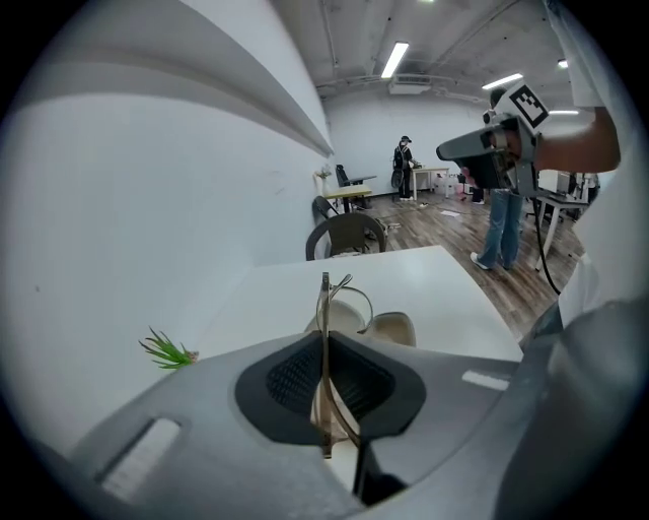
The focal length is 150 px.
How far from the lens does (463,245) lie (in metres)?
1.500

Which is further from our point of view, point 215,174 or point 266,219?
point 266,219

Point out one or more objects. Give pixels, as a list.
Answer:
- glasses (327,305)

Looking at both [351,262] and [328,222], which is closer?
[351,262]

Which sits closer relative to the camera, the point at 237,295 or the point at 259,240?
the point at 237,295

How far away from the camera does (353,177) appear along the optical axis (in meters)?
4.228

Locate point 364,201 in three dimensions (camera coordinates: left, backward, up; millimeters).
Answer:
(-1049, -3772, 1436)

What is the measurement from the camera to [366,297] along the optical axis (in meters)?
0.287

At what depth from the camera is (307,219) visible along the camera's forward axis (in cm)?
124.6

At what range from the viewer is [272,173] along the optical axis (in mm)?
723

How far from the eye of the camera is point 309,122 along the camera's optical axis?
1.123 meters

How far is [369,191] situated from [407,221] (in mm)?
1170

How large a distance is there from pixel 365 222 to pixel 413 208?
2491 millimetres

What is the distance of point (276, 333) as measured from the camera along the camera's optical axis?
0.869 feet

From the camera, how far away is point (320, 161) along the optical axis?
2274 mm

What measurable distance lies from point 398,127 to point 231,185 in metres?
5.146

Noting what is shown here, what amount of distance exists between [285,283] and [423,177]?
498.3 cm

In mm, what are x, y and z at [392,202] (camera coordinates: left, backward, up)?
(-1715, -3510, 1355)
